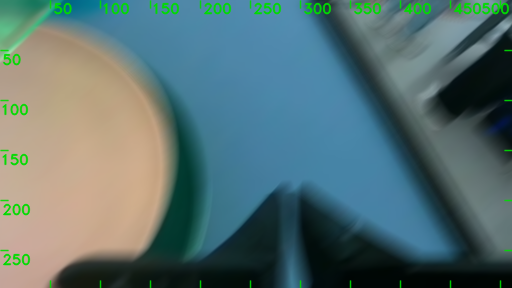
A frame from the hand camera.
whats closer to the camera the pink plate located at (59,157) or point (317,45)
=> the pink plate located at (59,157)
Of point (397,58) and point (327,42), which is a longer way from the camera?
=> point (397,58)
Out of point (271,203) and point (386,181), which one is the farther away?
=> point (386,181)
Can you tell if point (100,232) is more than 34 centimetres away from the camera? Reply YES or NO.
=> NO
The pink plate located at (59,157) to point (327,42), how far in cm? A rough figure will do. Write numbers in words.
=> thirty-six centimetres
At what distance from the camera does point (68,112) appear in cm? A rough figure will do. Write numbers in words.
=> nineteen centimetres
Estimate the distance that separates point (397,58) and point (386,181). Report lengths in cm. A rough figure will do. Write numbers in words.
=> two hundred five centimetres
